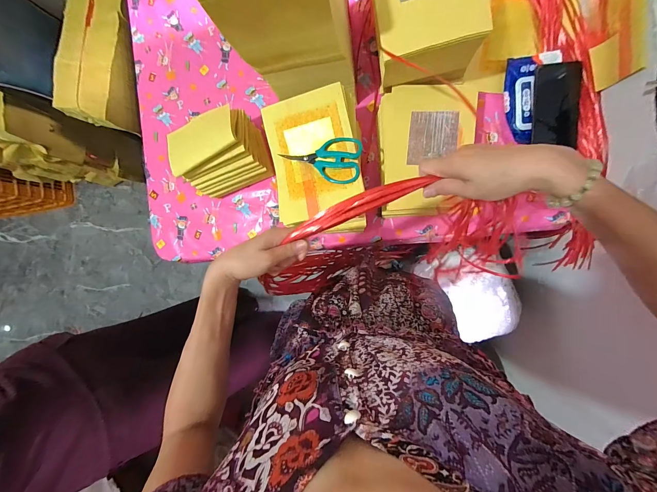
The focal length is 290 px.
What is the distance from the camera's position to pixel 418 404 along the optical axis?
21.4 centimetres

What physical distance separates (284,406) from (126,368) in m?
0.717

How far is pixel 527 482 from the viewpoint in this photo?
16.3 centimetres

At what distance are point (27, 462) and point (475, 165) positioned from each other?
86.6cm

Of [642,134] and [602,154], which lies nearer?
[642,134]

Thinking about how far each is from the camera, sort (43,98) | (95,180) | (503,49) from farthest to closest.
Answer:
(95,180) > (43,98) > (503,49)

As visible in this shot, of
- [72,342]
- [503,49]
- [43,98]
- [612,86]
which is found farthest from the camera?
[43,98]

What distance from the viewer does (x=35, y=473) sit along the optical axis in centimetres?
52.3

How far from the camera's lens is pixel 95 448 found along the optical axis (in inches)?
22.47

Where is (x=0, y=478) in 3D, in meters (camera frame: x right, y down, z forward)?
(-0.562, 0.400, 0.496)

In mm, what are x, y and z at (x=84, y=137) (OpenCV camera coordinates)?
(-1039, -464, 1232)

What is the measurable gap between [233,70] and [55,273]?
1.797 m

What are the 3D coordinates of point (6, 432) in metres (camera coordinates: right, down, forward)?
(-0.585, 0.339, 0.526)

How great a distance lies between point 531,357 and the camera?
2.841 ft

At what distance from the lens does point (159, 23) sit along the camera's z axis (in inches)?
27.71

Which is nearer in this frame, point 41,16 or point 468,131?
point 468,131

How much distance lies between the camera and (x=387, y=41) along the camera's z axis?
46.0 centimetres

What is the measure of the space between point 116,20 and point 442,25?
0.993 meters

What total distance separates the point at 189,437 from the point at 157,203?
57.6 cm

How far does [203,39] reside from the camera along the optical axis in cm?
69.2

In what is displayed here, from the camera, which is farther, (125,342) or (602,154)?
(125,342)

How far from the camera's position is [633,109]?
474 millimetres

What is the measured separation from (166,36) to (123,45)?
340mm
